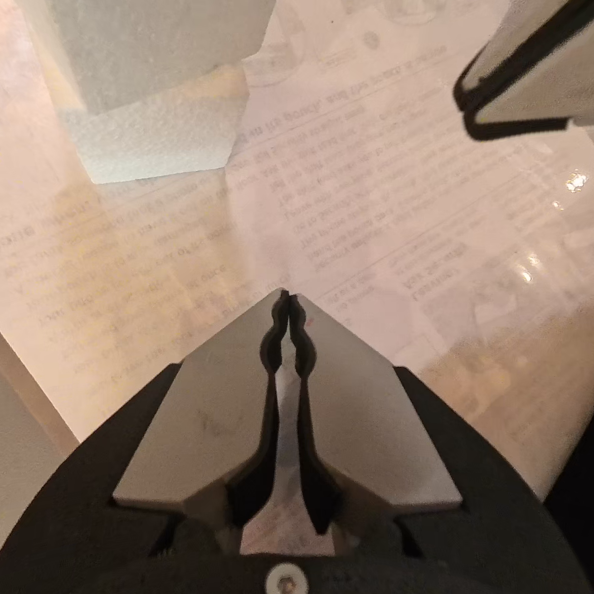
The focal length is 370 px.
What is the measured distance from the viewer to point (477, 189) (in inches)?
7.31

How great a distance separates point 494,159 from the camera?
0.192 meters

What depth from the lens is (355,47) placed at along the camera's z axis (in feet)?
0.585

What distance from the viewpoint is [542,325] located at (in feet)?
0.591

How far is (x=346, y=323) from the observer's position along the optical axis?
15.6cm

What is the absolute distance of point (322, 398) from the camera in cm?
8.4

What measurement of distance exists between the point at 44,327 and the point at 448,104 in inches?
7.93

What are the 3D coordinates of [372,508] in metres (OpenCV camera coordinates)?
(0.013, 0.038, 0.061)

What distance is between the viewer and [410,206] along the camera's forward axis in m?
0.174

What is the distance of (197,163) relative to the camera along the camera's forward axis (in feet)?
0.466

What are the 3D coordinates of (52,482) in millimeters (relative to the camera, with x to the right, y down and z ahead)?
(-45, 34, 63)

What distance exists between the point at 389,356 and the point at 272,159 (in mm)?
97

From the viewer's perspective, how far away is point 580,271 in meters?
0.192

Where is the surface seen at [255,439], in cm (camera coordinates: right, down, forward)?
(-0.9, 3.0, 7.3)
